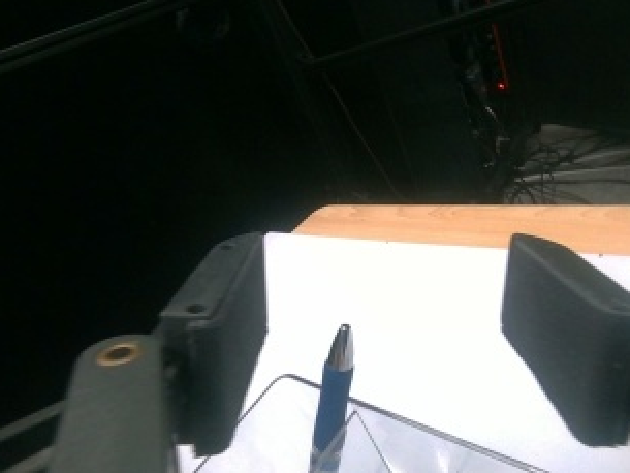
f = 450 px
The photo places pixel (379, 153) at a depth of 1529 millimeters.
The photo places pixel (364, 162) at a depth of 1517 millimeters.
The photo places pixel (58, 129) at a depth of 917 millimeters.
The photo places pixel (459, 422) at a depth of 261 millimeters.
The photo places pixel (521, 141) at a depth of 1852 millimeters.
